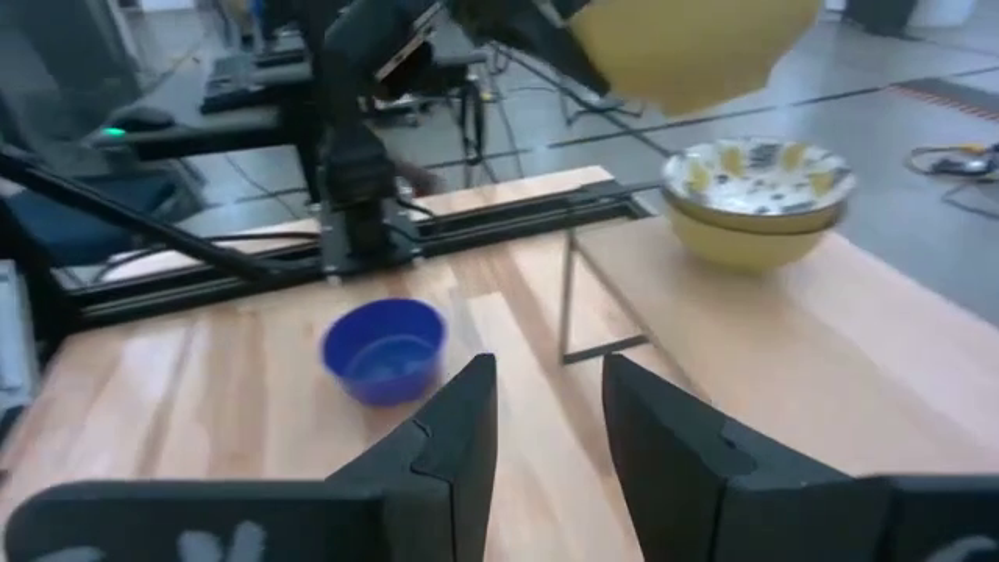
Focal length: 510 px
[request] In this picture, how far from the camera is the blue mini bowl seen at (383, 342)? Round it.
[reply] 0.54m
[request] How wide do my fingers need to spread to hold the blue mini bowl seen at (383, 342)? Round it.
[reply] 0.11m
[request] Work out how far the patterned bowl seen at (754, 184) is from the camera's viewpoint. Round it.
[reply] 0.38m
